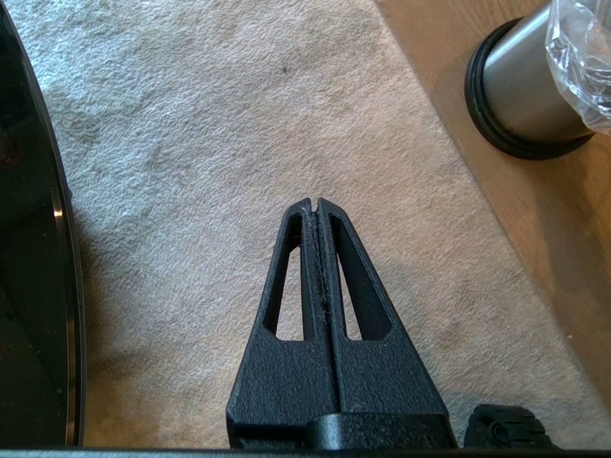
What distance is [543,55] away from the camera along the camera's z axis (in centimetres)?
54.9

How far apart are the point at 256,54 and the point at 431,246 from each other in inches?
16.56

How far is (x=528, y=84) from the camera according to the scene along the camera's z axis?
1.964 feet

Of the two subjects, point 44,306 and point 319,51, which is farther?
point 319,51

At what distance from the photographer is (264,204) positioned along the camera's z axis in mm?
662

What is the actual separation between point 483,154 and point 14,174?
0.668m

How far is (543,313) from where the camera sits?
0.689 metres

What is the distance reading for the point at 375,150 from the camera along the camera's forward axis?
68.4cm

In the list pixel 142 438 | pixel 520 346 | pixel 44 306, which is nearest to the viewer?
pixel 44 306

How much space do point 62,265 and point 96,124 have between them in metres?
0.522

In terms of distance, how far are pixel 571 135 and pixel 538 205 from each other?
0.118 meters

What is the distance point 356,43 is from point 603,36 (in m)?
0.364

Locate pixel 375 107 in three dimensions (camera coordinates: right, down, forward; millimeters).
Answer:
(112, -196, 690)

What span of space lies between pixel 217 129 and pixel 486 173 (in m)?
0.441

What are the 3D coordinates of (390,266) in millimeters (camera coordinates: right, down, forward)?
(133, 61, 672)

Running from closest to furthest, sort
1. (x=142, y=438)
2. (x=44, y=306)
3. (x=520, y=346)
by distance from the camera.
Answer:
1. (x=44, y=306)
2. (x=142, y=438)
3. (x=520, y=346)

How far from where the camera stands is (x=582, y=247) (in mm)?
706

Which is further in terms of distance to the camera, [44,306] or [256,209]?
[256,209]

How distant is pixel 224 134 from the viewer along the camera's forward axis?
66.3 cm

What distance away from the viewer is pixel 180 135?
657 millimetres

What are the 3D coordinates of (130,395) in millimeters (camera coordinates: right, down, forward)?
(-272, 258, 622)

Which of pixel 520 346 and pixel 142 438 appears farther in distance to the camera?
pixel 520 346

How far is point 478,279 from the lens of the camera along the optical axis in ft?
2.243
